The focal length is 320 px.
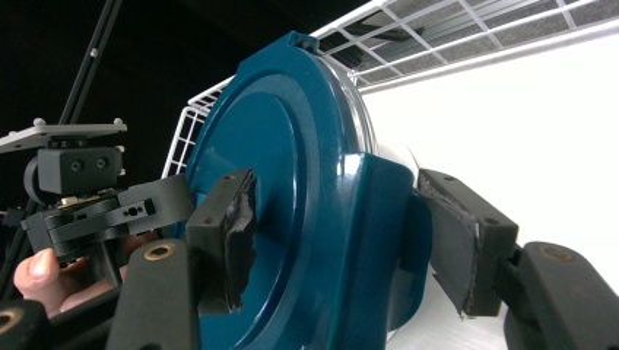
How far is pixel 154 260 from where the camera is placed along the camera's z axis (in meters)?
0.06

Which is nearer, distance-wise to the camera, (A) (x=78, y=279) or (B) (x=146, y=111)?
(A) (x=78, y=279)

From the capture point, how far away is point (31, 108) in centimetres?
90.5

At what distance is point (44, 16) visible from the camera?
89.3 cm

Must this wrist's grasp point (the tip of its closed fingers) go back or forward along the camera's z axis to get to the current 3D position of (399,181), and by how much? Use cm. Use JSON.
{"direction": "back", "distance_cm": 3.4}

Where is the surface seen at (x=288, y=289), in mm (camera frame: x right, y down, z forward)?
(-6, 32, 87)

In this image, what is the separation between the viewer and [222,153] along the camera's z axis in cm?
17.6

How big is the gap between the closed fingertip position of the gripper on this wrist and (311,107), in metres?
0.03

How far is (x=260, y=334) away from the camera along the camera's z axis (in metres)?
0.09

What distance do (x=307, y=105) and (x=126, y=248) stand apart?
0.18 m

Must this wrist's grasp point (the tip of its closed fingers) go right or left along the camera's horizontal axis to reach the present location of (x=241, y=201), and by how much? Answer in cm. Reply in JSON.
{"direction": "left", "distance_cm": 2.8}

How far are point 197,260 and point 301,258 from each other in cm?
2.7

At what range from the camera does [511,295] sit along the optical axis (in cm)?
6.4

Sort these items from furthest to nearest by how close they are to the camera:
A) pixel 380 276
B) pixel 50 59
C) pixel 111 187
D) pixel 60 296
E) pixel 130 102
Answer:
pixel 130 102 > pixel 50 59 > pixel 111 187 > pixel 60 296 > pixel 380 276

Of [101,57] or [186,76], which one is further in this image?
[186,76]

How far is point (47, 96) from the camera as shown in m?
0.92

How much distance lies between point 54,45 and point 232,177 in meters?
1.15

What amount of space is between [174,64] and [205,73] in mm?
116

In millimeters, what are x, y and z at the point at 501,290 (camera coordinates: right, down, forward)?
(41, 25, 67)

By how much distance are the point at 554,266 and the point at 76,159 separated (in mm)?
261

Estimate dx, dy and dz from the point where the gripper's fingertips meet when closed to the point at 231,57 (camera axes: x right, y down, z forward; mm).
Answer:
(-322, -480, 1168)

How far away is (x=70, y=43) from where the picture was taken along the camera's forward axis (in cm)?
93.2

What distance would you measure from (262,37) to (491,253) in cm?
142.0

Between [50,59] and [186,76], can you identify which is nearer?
[50,59]

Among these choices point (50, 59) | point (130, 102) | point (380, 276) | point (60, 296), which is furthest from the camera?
point (130, 102)

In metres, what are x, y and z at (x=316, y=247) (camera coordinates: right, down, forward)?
(0.002, 0.018, 0.081)

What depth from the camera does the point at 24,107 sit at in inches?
35.27
